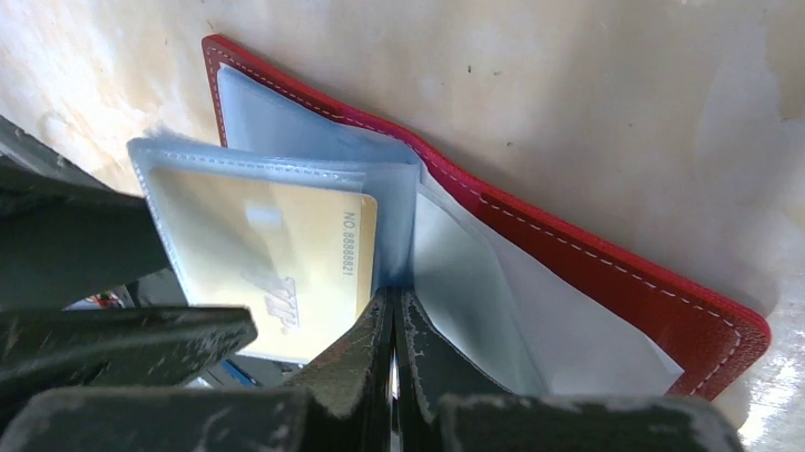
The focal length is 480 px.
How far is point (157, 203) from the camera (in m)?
0.118
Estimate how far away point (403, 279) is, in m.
0.136
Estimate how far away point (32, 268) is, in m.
0.122
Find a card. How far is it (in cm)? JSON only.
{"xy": [268, 242], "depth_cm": 12.6}
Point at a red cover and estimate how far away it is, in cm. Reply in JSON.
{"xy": [712, 332], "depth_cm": 9.1}
